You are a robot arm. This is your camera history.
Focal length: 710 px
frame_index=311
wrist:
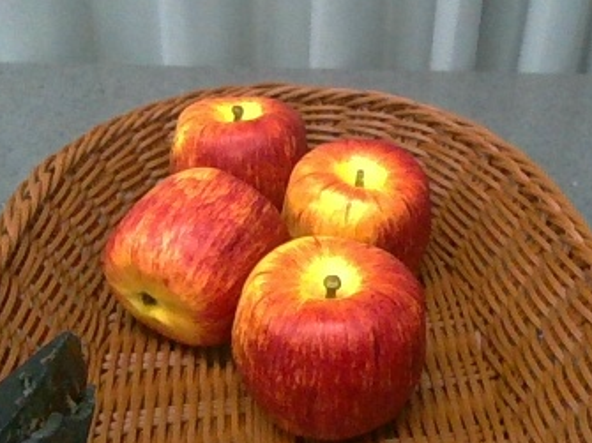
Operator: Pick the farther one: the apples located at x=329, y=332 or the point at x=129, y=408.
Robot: the point at x=129, y=408
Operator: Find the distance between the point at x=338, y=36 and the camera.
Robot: 62.9 centimetres
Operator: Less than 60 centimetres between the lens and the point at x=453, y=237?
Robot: yes
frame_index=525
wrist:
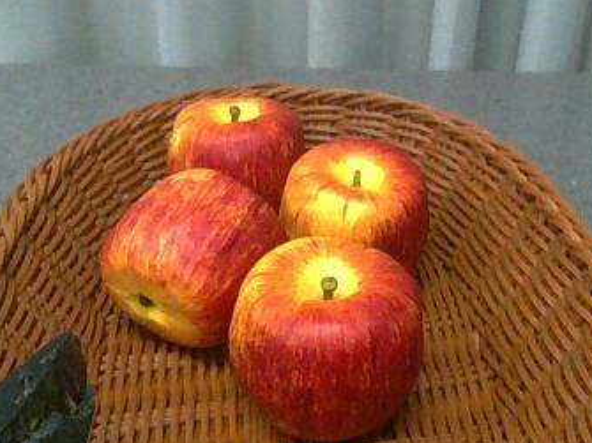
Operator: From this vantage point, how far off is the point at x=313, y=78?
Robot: 62.5 centimetres
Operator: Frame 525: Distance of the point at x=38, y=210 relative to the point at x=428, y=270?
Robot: 18.5 centimetres
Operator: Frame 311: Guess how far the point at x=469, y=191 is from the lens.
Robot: 35.1 centimetres
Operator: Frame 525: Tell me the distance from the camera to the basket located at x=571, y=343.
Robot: 25.4 centimetres
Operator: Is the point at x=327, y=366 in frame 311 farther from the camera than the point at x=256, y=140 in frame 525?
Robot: no
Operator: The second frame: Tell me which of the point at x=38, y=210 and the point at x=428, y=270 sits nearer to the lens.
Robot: the point at x=38, y=210
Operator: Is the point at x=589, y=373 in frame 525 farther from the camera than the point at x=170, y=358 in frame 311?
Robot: no
